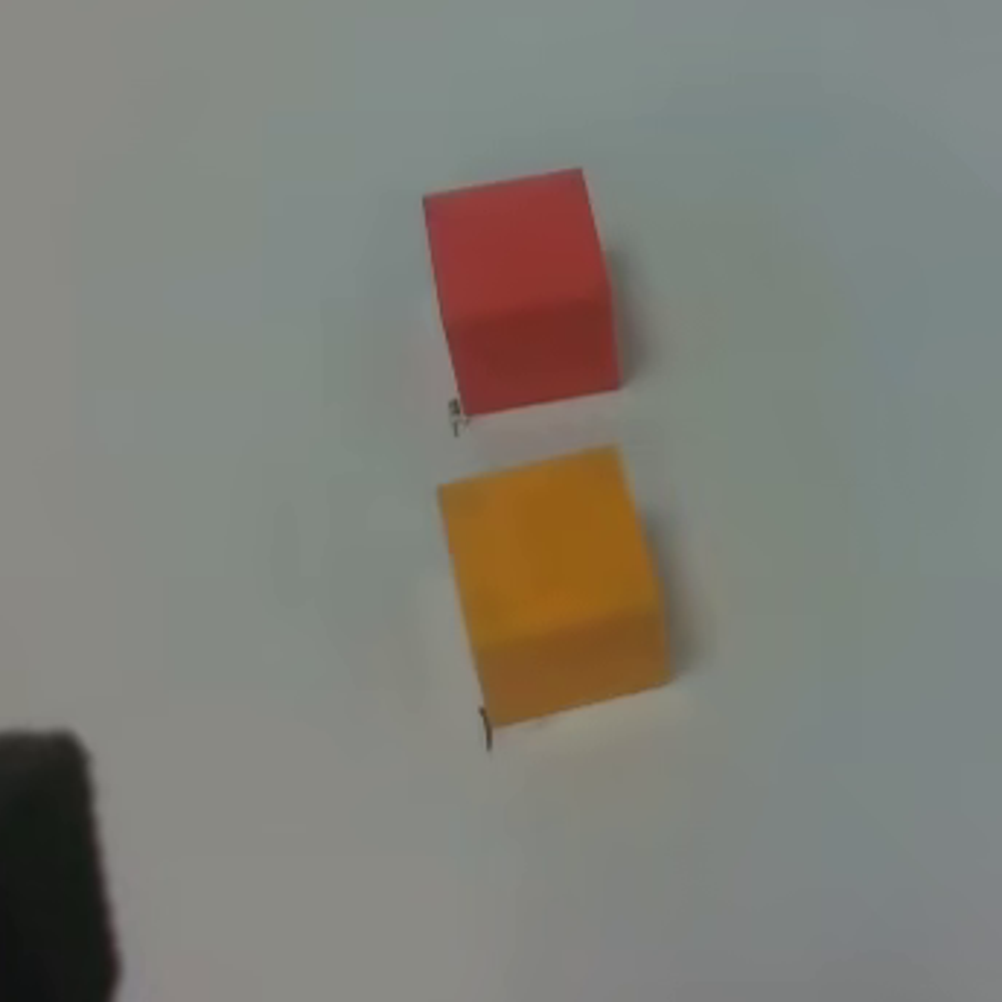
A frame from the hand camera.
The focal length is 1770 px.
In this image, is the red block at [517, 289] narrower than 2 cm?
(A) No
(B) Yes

(A) No

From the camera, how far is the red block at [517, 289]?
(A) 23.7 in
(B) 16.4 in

(B) 16.4 in

